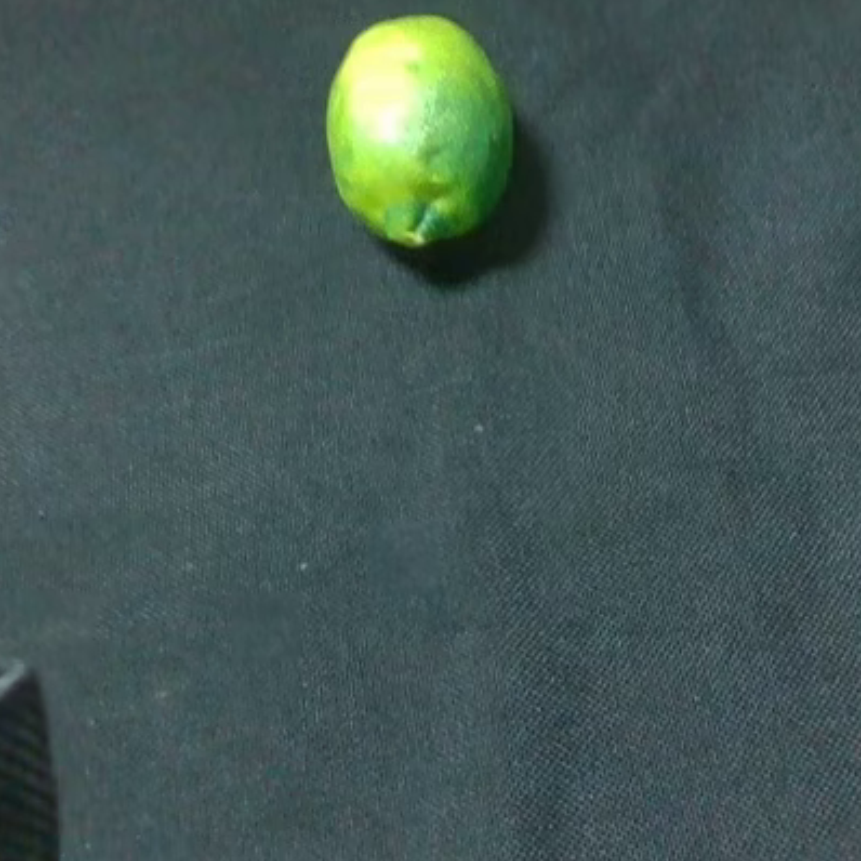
* **the lime aperture needed:** 6 cm
